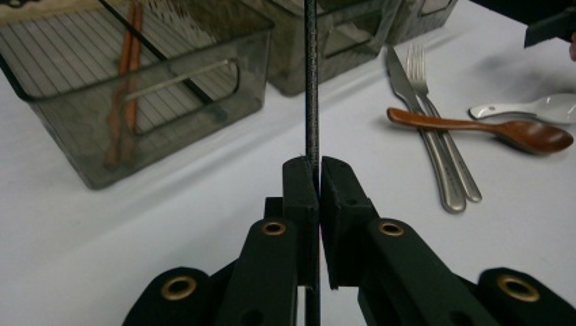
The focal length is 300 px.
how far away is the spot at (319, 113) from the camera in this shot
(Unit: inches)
10.8
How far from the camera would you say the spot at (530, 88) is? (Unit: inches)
14.1
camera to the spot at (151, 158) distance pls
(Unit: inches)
8.2
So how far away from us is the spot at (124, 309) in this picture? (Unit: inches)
6.1
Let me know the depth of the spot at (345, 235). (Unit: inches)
3.1
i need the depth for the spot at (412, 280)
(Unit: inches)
2.2
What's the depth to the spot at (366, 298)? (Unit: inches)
2.9
